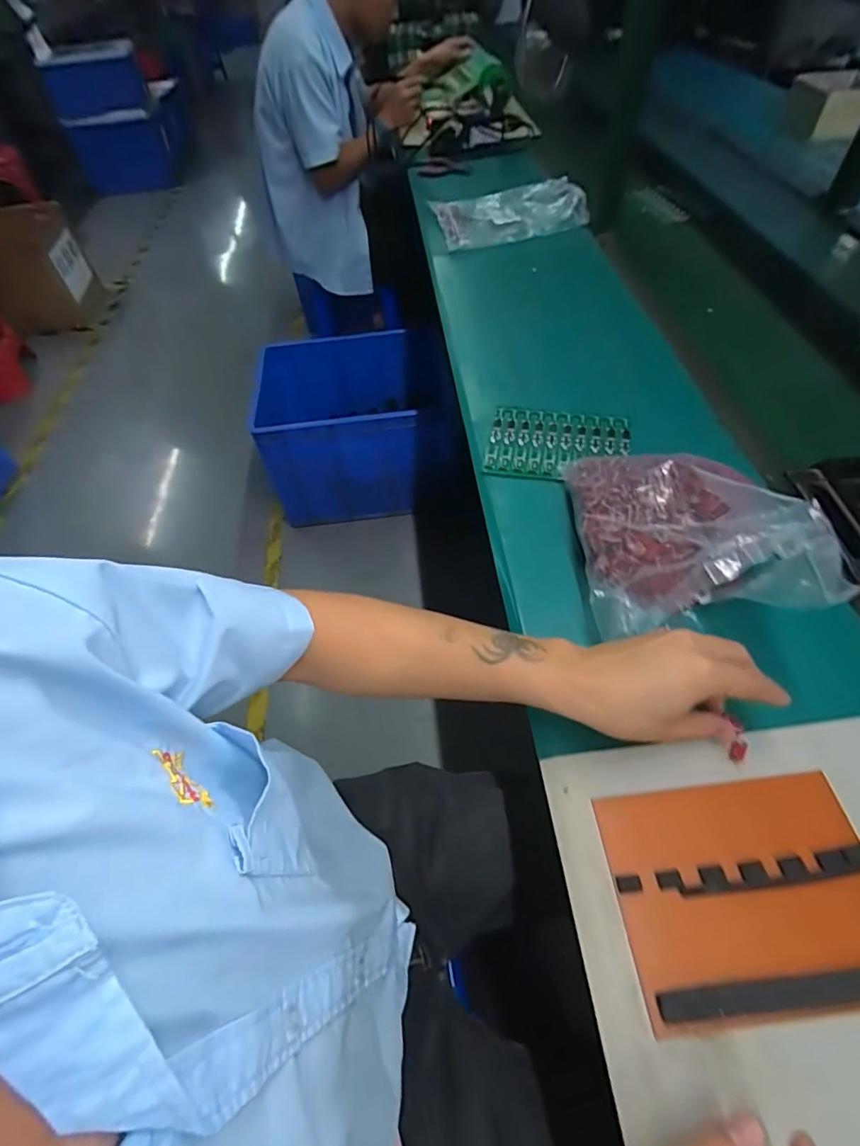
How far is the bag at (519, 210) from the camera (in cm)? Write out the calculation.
Edge pixels: (439, 228), (586, 200)
Real span ~ 28.5 cm
Apparent span = sqrt((586 - 439)**2 + (228 - 200)**2) = 150 px
Focal length ~ 510 px
Distance from the camera = focal length * real span / apparent span = 510 * 28.5 / 150 = 96.9 cm
